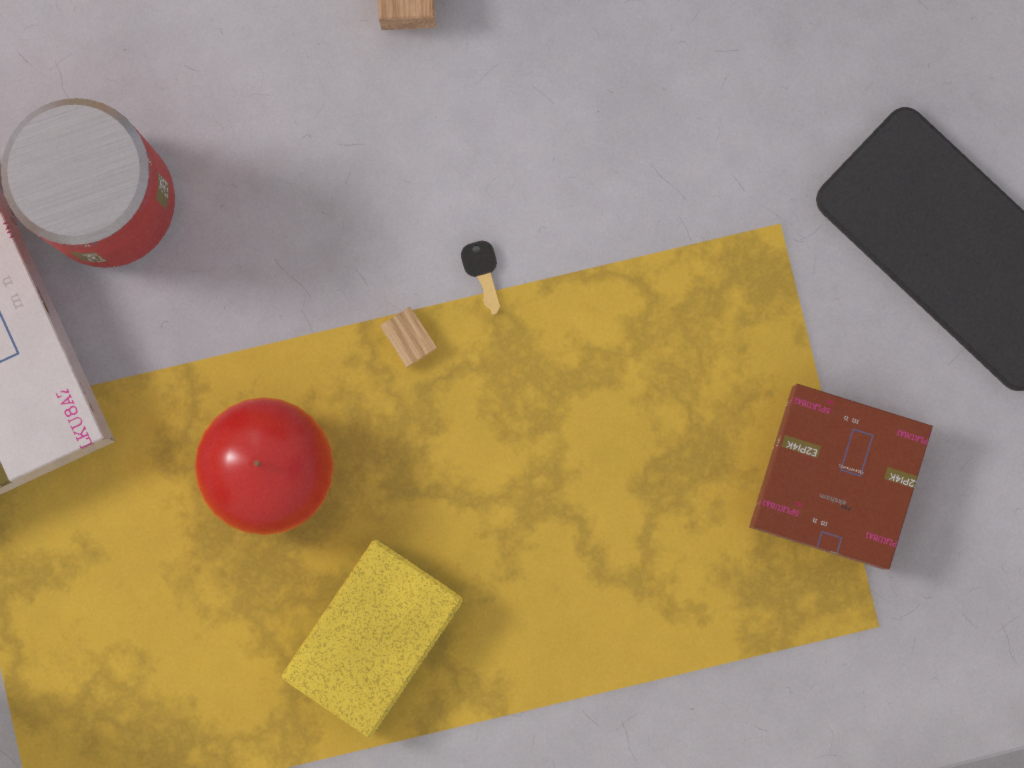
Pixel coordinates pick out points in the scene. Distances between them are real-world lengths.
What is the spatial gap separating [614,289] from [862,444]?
15.7 cm

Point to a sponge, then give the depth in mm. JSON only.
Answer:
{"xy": [372, 638], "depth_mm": 1371}

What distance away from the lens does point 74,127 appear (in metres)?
1.31

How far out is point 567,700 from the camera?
54.97 inches

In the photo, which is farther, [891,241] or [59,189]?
[891,241]

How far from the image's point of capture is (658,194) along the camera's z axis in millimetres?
1416

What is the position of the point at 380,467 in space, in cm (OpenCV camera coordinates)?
(-7.1, 4.5, 140.5)

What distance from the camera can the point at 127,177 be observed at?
1.31m

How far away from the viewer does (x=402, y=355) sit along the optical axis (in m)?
1.40

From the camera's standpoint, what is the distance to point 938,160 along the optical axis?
1408 mm

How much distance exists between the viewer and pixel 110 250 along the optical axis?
1347mm

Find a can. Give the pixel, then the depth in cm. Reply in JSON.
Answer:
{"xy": [87, 183], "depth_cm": 130.6}

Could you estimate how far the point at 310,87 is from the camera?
142.0 centimetres

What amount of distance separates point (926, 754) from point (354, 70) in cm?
47.9

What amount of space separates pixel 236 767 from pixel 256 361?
21.7 cm

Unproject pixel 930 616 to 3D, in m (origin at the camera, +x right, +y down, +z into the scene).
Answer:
(0.224, 0.124, 1.400)

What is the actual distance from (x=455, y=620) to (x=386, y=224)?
216 mm
